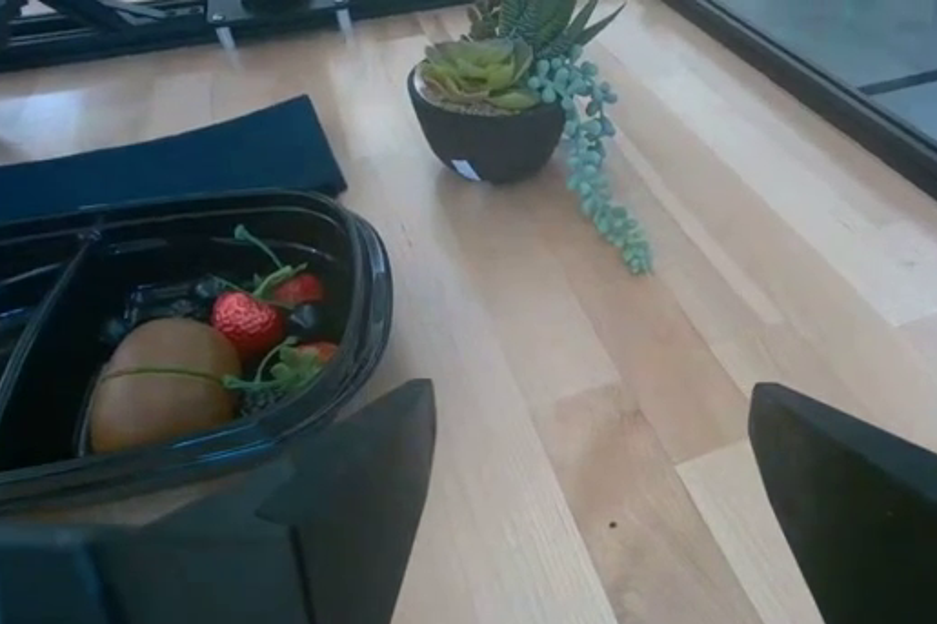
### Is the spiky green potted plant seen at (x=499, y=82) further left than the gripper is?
yep

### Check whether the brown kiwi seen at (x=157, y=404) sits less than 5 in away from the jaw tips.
nope

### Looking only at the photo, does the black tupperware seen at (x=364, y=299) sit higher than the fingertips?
Yep.

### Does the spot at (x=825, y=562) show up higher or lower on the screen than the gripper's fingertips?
In the image, the spot at (x=825, y=562) appears lower than the gripper's fingertips.

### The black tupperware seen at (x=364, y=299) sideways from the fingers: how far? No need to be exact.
8 cm left.

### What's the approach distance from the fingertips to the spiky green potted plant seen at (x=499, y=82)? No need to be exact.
25 cm from the fingertips.

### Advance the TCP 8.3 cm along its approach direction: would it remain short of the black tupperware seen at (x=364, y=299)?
yep

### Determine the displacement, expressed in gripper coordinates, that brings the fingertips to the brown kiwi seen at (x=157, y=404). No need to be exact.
It's 15 cm left, 5 cm down and 10 cm forward in the gripper's frame.

